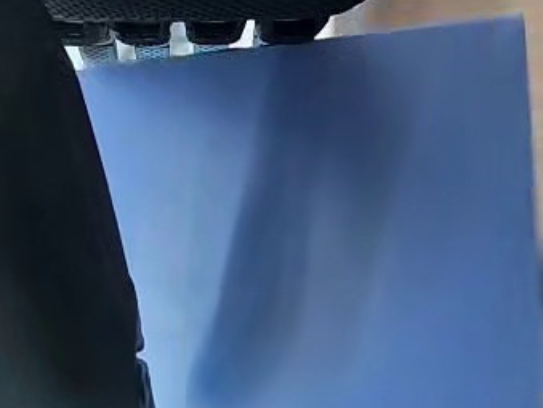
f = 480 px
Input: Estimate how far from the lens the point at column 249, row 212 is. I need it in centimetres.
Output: roughly 11.3 centimetres
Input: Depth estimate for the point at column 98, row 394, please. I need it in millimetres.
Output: roughly 68 millimetres
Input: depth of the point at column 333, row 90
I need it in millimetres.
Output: roughly 114 millimetres
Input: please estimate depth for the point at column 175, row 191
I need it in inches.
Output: roughly 4.5 inches
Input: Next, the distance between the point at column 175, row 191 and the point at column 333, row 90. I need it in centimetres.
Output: roughly 4.4 centimetres
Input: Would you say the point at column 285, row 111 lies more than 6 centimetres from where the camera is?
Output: yes
